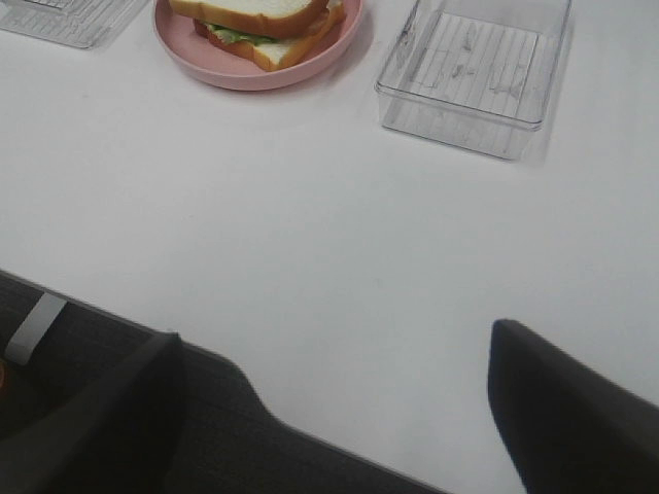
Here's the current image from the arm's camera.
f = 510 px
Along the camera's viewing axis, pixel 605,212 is 40.6 centimeters out.
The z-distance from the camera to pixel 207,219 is 41.2 centimeters.
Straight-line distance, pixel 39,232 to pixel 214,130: 16.3 centimeters.
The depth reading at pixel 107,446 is 8.1 centimeters.
